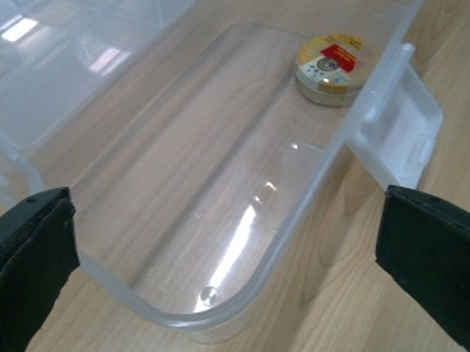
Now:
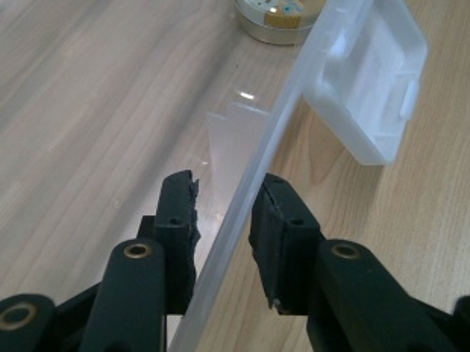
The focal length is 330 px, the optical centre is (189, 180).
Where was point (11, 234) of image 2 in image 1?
[114, 227]
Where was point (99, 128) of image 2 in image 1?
[183, 158]
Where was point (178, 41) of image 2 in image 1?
[247, 99]
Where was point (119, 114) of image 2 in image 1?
[198, 149]
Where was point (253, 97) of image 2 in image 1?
[303, 145]
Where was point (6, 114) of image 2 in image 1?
[117, 143]
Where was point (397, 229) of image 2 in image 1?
hidden
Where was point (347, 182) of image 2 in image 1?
[375, 216]
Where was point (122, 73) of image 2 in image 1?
[203, 120]
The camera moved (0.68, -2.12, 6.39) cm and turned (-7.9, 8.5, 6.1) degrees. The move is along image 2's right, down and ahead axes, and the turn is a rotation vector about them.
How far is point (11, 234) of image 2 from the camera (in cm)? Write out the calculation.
Match in image 1: (114, 227)
Lens distortion: small
Without the rotation = (114, 227) rotated by (7.9, -8.5, -6.1) degrees = (65, 193)
Shift in x = 65 - 11 = 54 px
Pixels from centre = 65 - 189 = -124 px
Depth = (focal length × move right - pixels from centre × move ahead) / shift = (330 × 0.68 - (-124) × 6.39) / 54 = (224.4 - (-792.36)) / 54 = 1016.76 / 54 = 18.8 cm
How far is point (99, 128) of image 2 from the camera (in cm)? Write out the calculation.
Match in image 1: (183, 158)
Lens distortion: small
Without the rotation = (183, 158) rotated by (7.9, -8.5, -6.1) degrees = (128, 114)
Shift in x = 128 - 99 = 29 px
Pixels from centre = 128 - 189 = -61 px
Depth = (focal length × move right - pixels from centre × move ahead) / shift = (330 × 0.68 - (-61) × 6.39) / 29 = (224.4 - (-389.79)) / 29 = 614.19 / 29 = 21.2 cm
